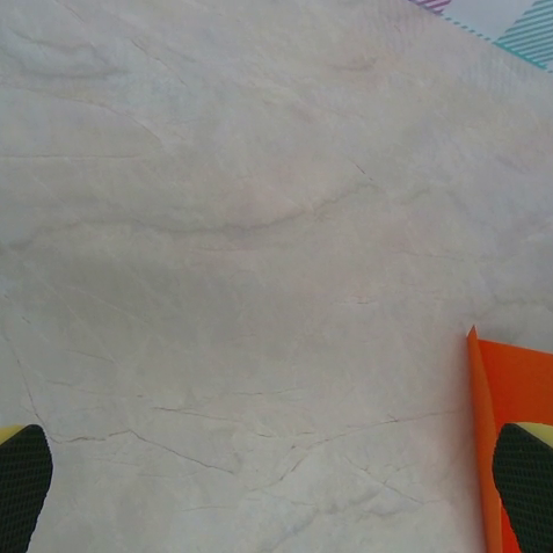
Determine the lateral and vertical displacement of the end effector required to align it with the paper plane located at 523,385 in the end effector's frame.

Move 188 mm to the right and 145 mm down.

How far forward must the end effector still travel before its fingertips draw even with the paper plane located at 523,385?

Around 194 mm forward.

